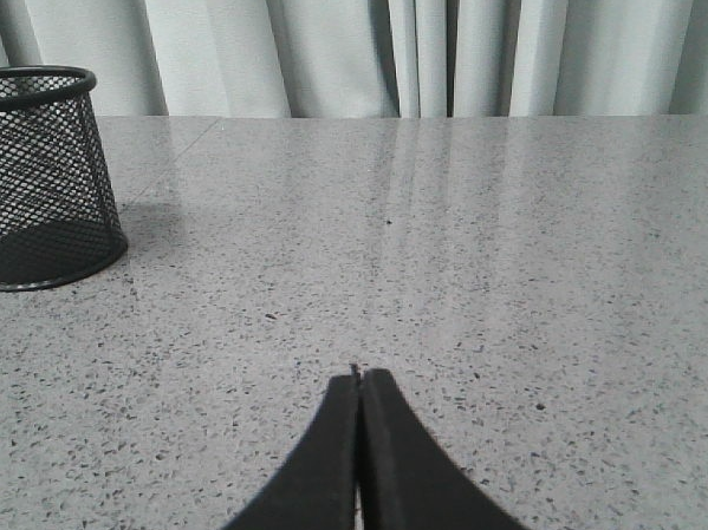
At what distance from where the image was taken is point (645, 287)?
28.9 cm

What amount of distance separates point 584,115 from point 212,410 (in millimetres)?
529

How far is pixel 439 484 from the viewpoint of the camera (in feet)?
0.243

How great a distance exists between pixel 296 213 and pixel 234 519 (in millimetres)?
322

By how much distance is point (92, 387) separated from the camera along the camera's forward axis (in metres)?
0.234

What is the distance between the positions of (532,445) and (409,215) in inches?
7.85

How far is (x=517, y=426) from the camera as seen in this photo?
0.209 meters

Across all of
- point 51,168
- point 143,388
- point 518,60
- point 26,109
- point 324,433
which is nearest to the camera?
point 324,433

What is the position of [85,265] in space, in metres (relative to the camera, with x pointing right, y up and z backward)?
(-0.143, 0.000, -0.313)

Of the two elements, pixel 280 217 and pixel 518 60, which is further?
pixel 518 60

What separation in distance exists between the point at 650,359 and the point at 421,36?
1.397ft

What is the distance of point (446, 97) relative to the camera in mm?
605

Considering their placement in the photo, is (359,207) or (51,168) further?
(359,207)

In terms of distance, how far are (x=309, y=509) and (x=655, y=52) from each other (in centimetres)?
61.0

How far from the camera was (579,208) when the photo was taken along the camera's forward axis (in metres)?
0.376

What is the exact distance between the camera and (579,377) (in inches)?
9.11

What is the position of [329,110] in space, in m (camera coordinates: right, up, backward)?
(-0.027, 0.171, -0.637)

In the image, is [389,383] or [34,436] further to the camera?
[34,436]

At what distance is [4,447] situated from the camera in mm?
207

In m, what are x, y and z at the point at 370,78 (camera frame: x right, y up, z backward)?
(0.018, 0.199, -0.616)

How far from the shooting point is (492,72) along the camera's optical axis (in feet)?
1.943

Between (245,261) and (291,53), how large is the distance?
13.96 inches

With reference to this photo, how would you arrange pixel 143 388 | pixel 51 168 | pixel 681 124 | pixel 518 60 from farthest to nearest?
pixel 518 60 > pixel 681 124 > pixel 51 168 > pixel 143 388
